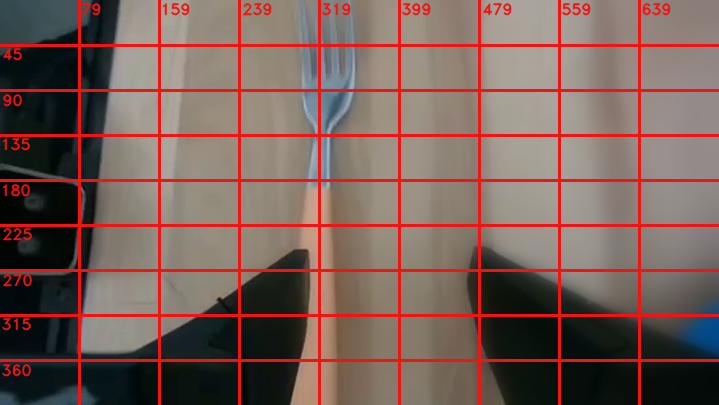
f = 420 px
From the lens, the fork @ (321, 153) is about 17 cm away.
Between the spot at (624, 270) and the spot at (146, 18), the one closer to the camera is the spot at (624, 270).
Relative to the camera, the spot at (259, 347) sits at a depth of 7 cm.
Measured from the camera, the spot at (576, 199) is 15 cm away.
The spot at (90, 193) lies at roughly 20 cm from the camera.
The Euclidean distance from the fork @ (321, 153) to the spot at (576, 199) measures 10 cm.
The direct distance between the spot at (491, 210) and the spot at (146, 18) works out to 19 cm.
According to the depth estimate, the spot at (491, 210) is 16 cm from the camera.
